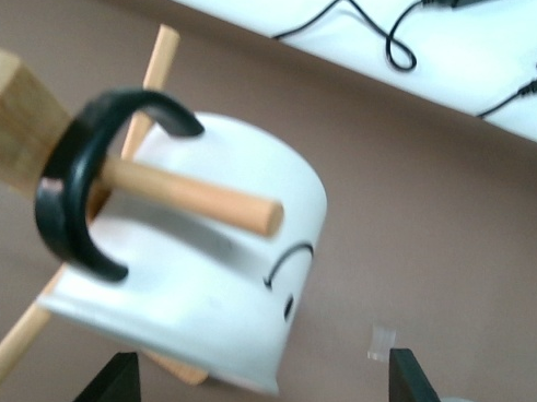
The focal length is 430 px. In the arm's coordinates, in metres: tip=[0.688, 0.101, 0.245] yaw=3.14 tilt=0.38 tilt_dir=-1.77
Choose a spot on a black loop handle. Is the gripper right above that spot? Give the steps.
Black loop handle: at (74, 163)
Spot straight below the gripper: (266, 360)
Gap right in the image ≈ -0.049 m
Gap up in the image ≈ 0.054 m
Image right, in the arm's axes = (cos(yaw), sin(yaw)) = (cos(3.14), sin(3.14)) = (-1.000, 0.002)
Image up, in the arm's axes = (-sin(yaw), cos(yaw)) = (-0.002, -1.000)
Move = gap right × image right + gap up × image up = -0.049 × (-1.000, 0.002) + 0.054 × (-0.002, -1.000) = (0.049, -0.054) m
Target = tip + move = (0.688, 0.101) + (0.049, -0.054) = (0.737, 0.047) m
Length of the move = √(0.049² + (-0.054)²) = 0.073 m
Lined up (within 0.02 m)? 0.073 ≥ 0.02, so no
